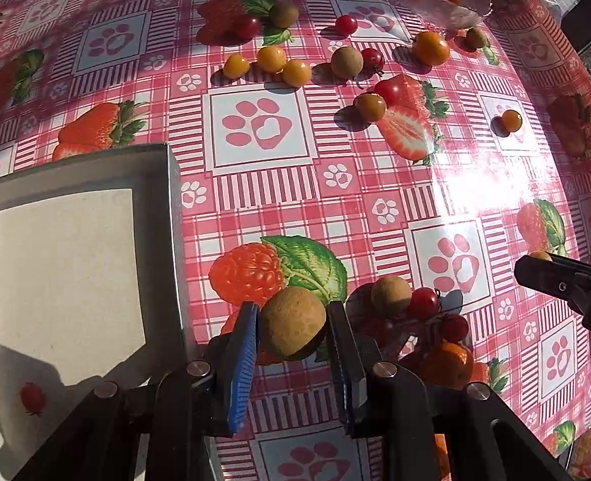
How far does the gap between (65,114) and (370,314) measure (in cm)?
28.8

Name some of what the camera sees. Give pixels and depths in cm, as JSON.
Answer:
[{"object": "white tray", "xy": [170, 239], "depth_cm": 15.2}, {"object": "brown round fruit", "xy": [293, 323], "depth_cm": 10.8}]

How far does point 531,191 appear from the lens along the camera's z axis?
0.237 m

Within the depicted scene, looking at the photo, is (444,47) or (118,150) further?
(444,47)

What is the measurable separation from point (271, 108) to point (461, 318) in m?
0.203

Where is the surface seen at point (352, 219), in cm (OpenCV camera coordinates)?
(3.9, -1.4, 20.7)

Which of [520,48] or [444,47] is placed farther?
[520,48]

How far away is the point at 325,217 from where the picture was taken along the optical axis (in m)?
0.204

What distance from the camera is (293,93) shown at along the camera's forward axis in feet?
0.718

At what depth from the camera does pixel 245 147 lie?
0.206 meters

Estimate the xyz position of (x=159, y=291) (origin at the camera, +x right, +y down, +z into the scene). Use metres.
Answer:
(-0.085, 0.033, 0.179)

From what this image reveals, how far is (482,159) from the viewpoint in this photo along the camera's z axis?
0.765 ft

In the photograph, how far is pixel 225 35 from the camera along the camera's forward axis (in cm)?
22.3

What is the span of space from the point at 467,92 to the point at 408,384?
0.288 metres

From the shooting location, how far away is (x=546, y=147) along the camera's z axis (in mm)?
253

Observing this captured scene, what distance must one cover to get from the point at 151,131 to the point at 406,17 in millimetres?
287

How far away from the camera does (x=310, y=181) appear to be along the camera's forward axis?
0.207m

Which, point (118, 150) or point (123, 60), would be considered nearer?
point (118, 150)
